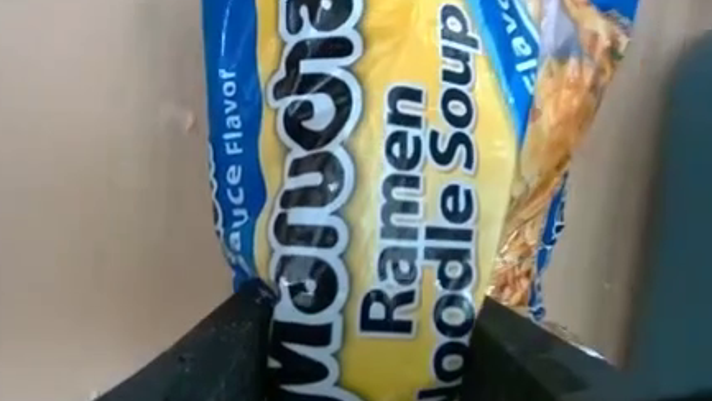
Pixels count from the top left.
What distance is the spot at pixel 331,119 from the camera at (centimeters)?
Looks like 8.1 cm.

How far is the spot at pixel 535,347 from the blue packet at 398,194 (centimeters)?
roughly 2.8 cm

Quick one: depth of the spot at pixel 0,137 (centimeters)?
Depth: 11.8 cm.

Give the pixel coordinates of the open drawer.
I'd need a view that shows the open drawer, and this one doesn't.

